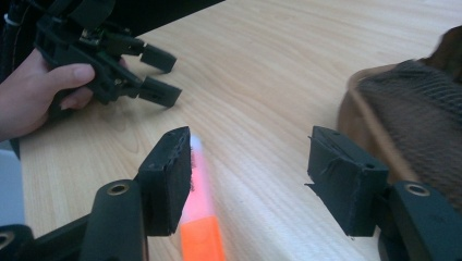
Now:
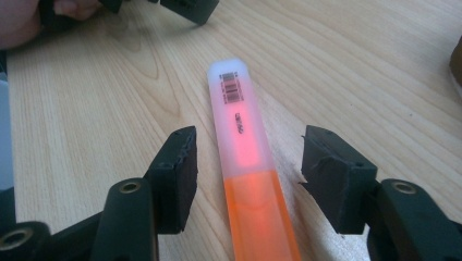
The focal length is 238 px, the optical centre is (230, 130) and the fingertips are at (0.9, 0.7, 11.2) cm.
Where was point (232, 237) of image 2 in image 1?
out of view
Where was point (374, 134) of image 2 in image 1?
[287, 183]
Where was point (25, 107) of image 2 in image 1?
[35, 181]
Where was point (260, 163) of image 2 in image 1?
[205, 212]
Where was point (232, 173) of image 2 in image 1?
[184, 220]
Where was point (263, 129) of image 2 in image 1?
[209, 189]
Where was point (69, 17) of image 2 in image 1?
[70, 109]
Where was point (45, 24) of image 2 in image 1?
[50, 114]
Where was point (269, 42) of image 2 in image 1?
[220, 118]
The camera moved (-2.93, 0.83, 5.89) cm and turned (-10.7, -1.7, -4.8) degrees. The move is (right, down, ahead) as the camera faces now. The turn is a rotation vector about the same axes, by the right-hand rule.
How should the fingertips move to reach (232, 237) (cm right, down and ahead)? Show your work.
Same point in image 1: out of view, so can't triangulate
Depth ~ 9.6 cm
Right of the camera = (x - centre x) * depth / focal length = (232 - 230) * 9.6 / 238 = 0.1 cm
Down from the camera = (y - centre y) * depth / focal length = (237 - 130) * 9.6 / 238 = 4.3 cm
Offset = (right, down, depth) - fingertips = (0.1, 4.3, 9.6) - (0.9, 0.7, 11.2) = (-0.8, 3.6, -1.6) cm
Would closing now pinch that exact spot? no
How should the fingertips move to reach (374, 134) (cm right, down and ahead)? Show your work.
Same point in image 1: (287, 183)
Lens distortion: small
Without the rotation = (287, 183) rotated by (10.7, 1.7, 4.8) degrees = (290, 143)
Parallax in x = 290 - 374 = -84 px
Pixels from centre = 290 - 230 = 60 px
Depth = (focal length * move right - pixels from centre * move ahead) / parallax = (238 * (-2.93) - 60 * 5.89) / (-84) = (-697.34 - 353.4) / (-84) = -1050.74 / (-84) = 12.5 cm
Right of the camera = (x - centre x) * depth / focal length = (374 - 230) * 12.5 / 238 = 7.6 cm
Down from the camera = (y - centre y) * depth / focal length = (134 - 130) * 12.5 / 238 = 0.2 cm
Offset = (right, down, depth) - fingertips = (7.6, 0.2, 12.5) - (0.9, 0.7, 11.2) = (6.7, -0.5, 1.3) cm
Would closing now pinch that exact spot? no
